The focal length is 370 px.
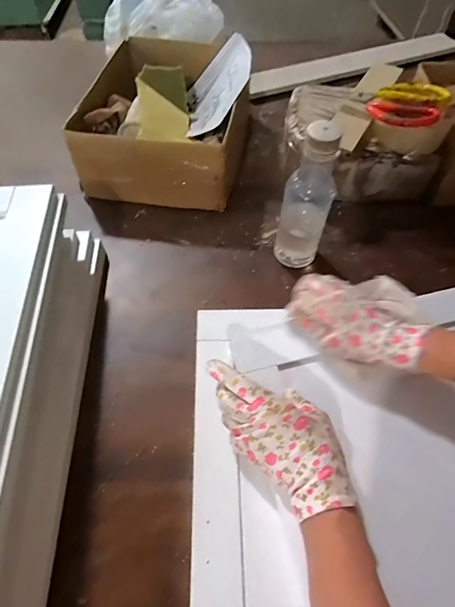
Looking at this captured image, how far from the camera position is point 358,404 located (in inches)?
16.54

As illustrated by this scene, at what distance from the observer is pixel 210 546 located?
0.354 metres

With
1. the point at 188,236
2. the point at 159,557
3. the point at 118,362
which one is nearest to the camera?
the point at 159,557

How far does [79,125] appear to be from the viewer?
55.7cm

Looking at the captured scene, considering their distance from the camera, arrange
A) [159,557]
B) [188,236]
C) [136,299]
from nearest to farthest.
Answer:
[159,557] → [136,299] → [188,236]

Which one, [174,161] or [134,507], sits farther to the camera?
[174,161]

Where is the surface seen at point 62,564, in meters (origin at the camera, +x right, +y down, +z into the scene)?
(-0.162, 0.256, 0.366)

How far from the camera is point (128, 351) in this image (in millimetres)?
489

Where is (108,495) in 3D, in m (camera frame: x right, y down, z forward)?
(-0.129, 0.207, 0.403)

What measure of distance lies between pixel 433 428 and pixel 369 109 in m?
0.450

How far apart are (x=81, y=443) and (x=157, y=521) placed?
122 millimetres

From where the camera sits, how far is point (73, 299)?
1.588 ft

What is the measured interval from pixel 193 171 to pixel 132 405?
13.61 inches

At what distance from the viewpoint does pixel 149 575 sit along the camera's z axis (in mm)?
366

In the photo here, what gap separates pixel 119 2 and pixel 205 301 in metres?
0.731

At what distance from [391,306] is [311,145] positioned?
209mm

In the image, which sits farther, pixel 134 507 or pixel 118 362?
pixel 118 362

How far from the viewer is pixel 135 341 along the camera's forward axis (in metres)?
0.499

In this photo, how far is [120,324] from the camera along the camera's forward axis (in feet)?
1.685

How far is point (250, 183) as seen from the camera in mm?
675

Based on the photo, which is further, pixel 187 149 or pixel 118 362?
pixel 187 149

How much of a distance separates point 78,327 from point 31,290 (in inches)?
4.14

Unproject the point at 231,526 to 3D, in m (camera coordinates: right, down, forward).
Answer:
(0.004, 0.218, 0.365)
